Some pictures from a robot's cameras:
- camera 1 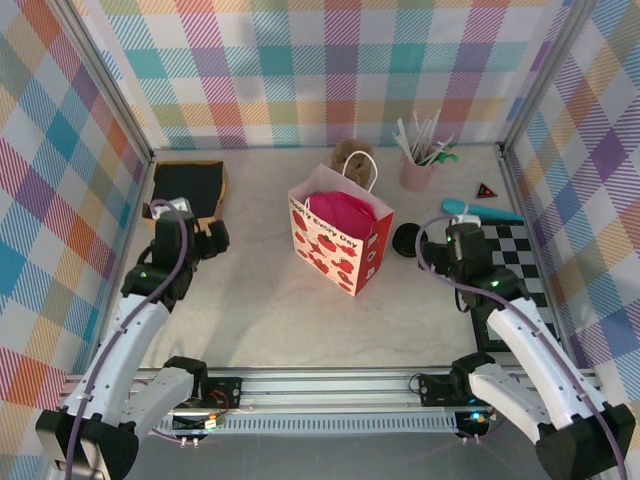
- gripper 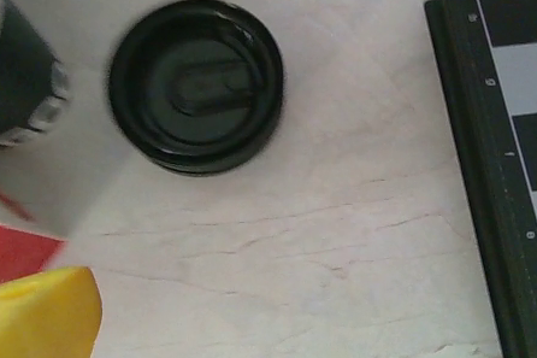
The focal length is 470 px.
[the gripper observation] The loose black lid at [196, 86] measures 9 centimeters across.
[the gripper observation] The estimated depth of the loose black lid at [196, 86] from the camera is 26 centimeters.
